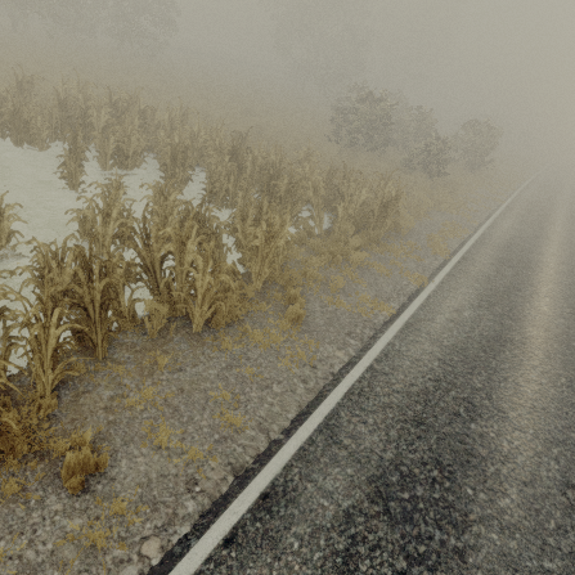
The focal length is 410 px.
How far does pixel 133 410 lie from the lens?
213 inches

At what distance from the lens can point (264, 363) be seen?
278 inches

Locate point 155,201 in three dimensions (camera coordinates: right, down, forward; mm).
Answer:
(-3310, -2127, 9898)

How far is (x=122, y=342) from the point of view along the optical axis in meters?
6.45

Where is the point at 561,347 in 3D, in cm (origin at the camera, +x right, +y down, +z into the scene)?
(631, 141, 1030)

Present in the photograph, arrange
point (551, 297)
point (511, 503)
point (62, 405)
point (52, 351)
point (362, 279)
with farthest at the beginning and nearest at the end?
point (551, 297) → point (362, 279) → point (511, 503) → point (62, 405) → point (52, 351)

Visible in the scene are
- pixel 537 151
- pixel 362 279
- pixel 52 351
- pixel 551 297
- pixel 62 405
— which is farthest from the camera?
pixel 537 151

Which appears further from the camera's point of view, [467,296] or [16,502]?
[467,296]

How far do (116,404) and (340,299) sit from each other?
5.76 m

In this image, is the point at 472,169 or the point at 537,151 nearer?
the point at 472,169

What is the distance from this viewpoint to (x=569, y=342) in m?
10.7

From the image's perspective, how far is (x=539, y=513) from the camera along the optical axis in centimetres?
581

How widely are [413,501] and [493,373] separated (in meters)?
4.06

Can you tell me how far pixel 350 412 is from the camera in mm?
6448

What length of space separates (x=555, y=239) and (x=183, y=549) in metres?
20.5

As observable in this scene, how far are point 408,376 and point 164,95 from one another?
73.7ft

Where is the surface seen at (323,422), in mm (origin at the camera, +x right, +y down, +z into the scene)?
(496, 1981, 6113)

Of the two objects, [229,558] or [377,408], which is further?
[377,408]

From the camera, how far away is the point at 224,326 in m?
7.23

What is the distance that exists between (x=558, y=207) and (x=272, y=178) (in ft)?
72.6

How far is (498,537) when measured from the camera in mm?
5299

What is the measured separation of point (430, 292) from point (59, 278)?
877 cm
